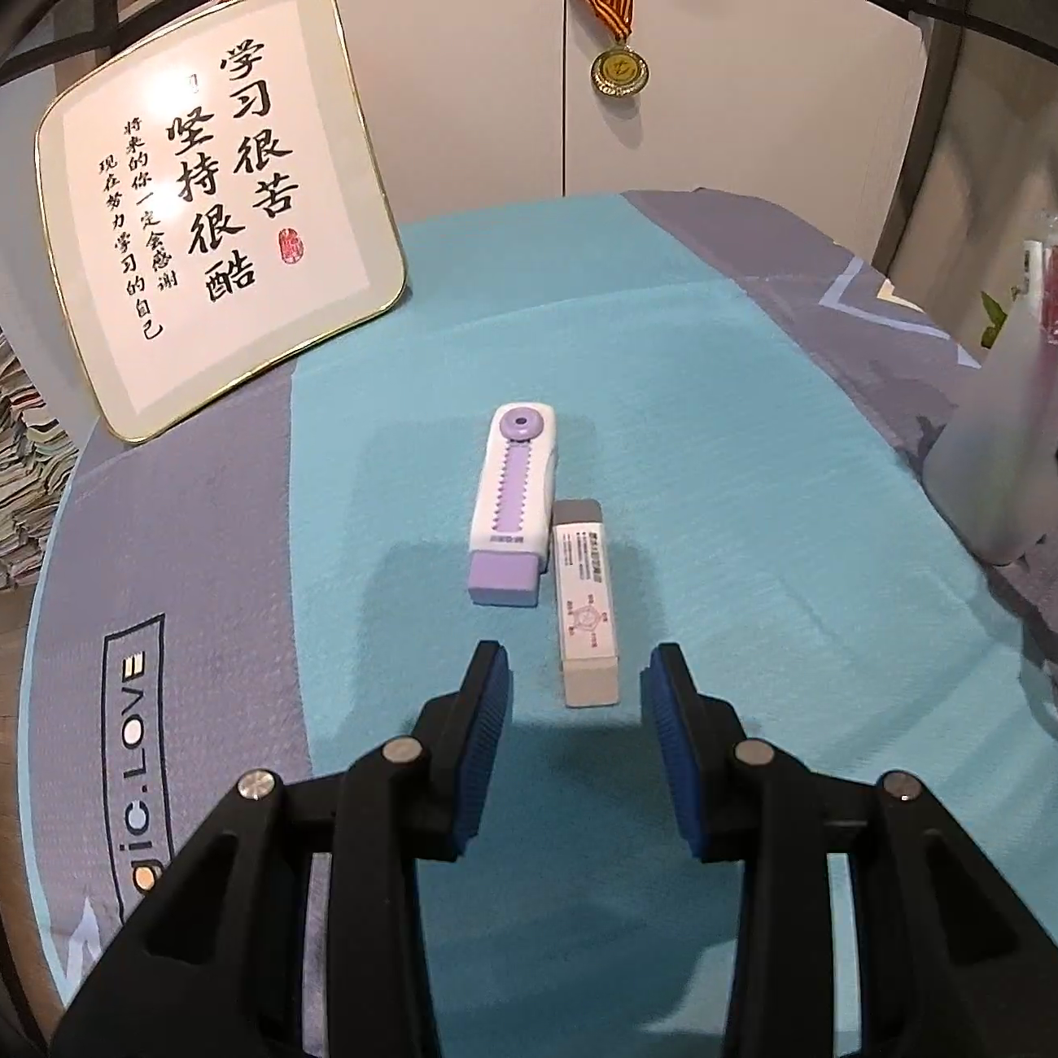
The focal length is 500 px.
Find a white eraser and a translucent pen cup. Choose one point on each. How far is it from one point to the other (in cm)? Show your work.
White eraser: pixel (584, 604), depth ≈ 13.9 cm
Translucent pen cup: pixel (991, 475), depth ≈ 14.3 cm
Gap in the image plane ≈ 16.1 cm
Depth gap = 14.3 - 13.9 = 0.4 cm
Distance = sqrt(gap in the image plane^2 + depth gap^2) = sqrt(16.1^2 + 0.4^2) = 16.1 cm
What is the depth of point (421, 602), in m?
0.149
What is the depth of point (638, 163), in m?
0.477
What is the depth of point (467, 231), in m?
0.305
